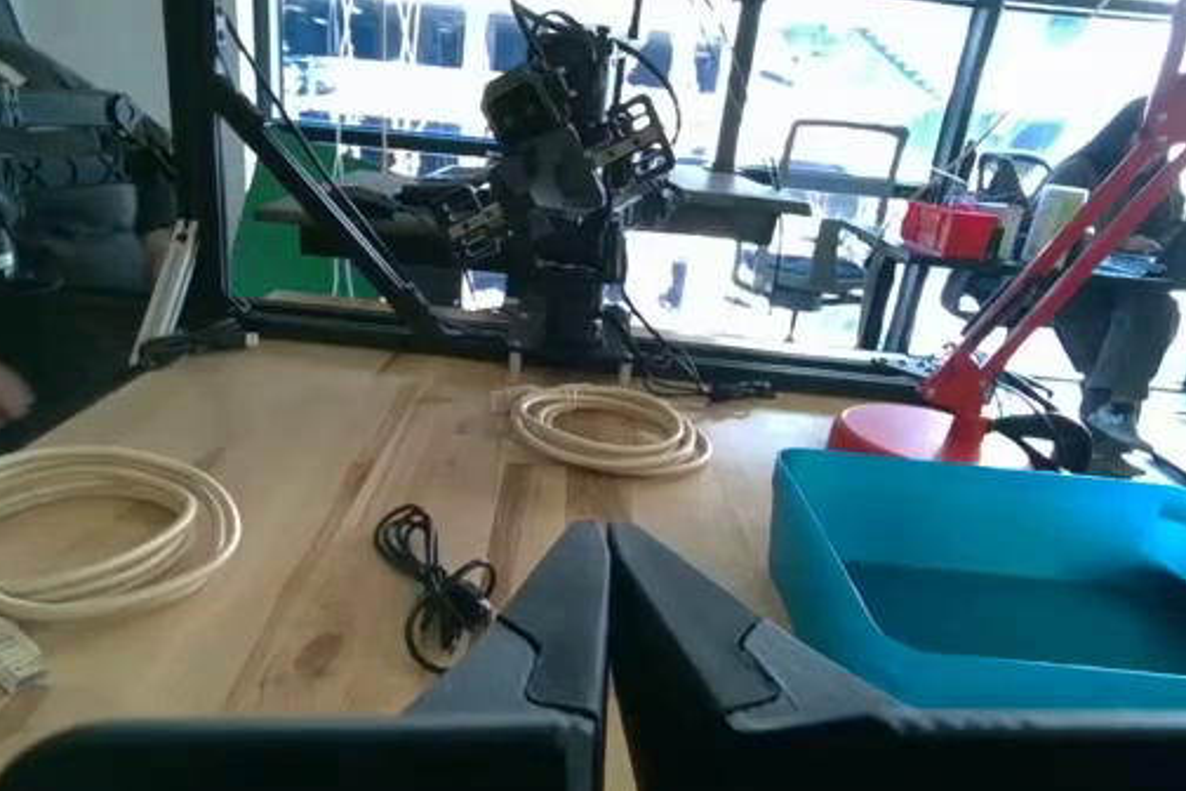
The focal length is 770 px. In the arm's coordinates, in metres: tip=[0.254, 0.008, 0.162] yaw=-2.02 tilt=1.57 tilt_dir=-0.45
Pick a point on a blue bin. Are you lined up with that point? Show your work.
Blue bin: pixel (1001, 587)
Going straight down, the gripper lands: below the image
Gap right in the image ≈ 0.281 m
Gap up in the image ≈ 0.294 m
Image right, in the arm's axes = (cos(yaw), sin(yaw)) = (cos(-2.02), sin(-2.02)) = (-0.434, -0.901)
Image up, in the arm's axes = (-sin(yaw), cos(yaw)) = (0.901, -0.434)
Move = gap right × image right + gap up × image up = 0.281 × (-0.434, -0.901) + 0.294 × (0.901, -0.434) = (0.143, -0.381) m
New position = tip + move = (0.254, 0.008) + (0.143, -0.381) = (0.397, -0.373) m
Distance to move = √(0.143² + (-0.381)²) = 0.407 m
Lined up (within 0.02 m)? 0.407 ≥ 0.02, so no
